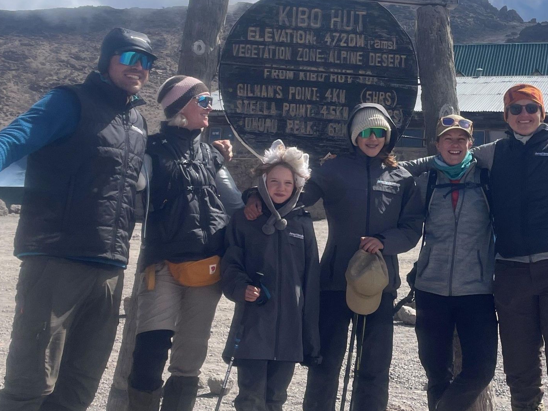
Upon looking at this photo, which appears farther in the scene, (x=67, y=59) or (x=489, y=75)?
(x=67, y=59)

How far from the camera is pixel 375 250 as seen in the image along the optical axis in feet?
9.98

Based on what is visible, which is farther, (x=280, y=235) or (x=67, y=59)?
(x=67, y=59)

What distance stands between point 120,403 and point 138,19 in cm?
6815

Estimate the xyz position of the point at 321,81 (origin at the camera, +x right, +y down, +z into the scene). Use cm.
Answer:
(27, -70, 386)

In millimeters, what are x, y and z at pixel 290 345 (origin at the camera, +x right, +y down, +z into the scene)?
(70, 598, 2931)

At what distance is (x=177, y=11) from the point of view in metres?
70.4

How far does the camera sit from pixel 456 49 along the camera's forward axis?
105ft

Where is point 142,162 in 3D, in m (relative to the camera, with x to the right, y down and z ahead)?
(-0.55, -0.18, 2.90)

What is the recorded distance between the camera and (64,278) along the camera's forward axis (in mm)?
2667

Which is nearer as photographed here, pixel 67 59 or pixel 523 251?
pixel 523 251

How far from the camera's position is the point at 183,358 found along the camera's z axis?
9.71 ft

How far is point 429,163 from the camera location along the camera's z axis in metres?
3.34

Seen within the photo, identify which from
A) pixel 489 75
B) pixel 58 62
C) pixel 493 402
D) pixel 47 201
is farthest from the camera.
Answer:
pixel 58 62

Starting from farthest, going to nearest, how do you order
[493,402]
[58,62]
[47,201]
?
[58,62]
[493,402]
[47,201]

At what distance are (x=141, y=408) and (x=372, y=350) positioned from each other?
1.03 m

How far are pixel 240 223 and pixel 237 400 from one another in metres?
0.75

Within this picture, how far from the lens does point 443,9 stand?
3.97 meters

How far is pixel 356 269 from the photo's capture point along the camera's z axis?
9.88 ft

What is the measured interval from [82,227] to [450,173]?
1.67 m

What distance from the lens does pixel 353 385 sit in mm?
3069

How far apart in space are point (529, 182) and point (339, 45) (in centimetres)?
140

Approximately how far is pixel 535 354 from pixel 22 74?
50086 mm
